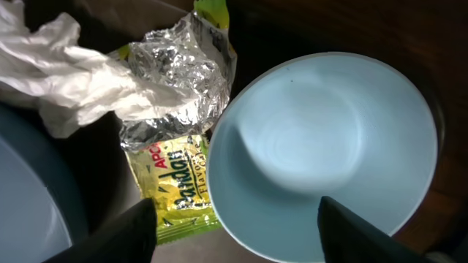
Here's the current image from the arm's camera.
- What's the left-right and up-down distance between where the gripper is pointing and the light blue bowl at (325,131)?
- 65 mm right and 2 mm up
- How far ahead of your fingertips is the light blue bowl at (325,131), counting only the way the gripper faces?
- Approx. 80 mm
